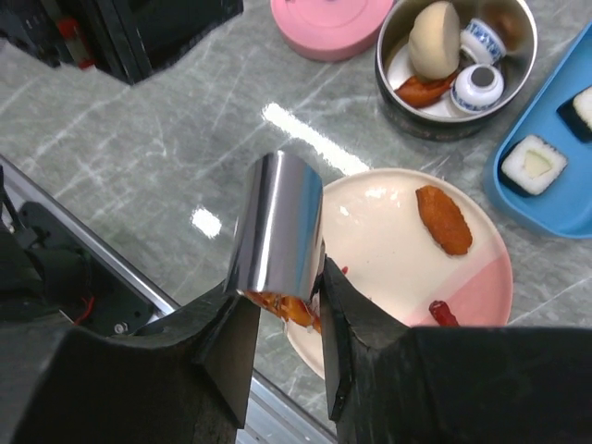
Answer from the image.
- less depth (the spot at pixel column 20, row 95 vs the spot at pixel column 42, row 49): spot at pixel column 42, row 49
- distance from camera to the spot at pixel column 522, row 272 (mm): 319
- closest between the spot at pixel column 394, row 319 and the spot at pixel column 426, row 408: spot at pixel column 426, row 408
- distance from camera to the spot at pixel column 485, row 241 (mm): 315
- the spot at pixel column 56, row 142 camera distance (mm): 416
